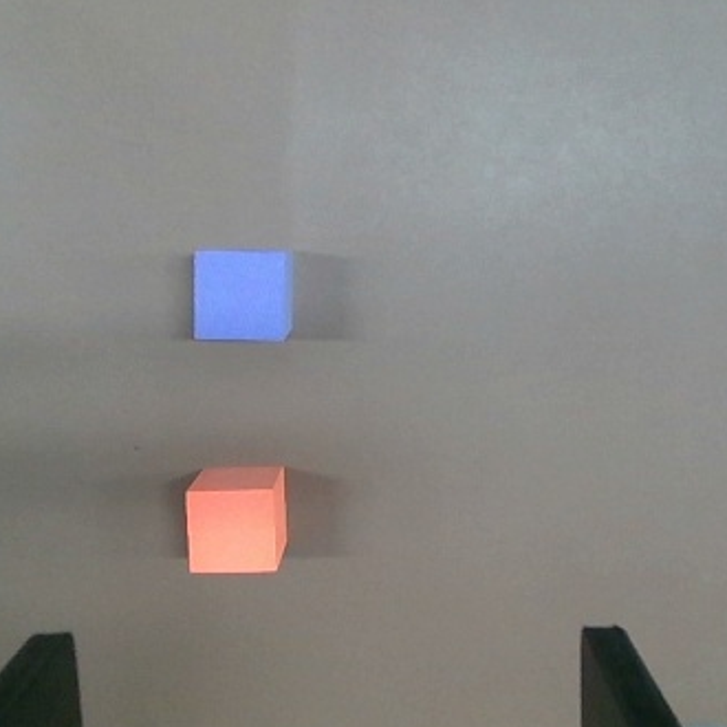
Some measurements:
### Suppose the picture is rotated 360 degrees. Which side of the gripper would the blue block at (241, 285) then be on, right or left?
Left

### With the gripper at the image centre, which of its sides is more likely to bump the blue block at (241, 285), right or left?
Left

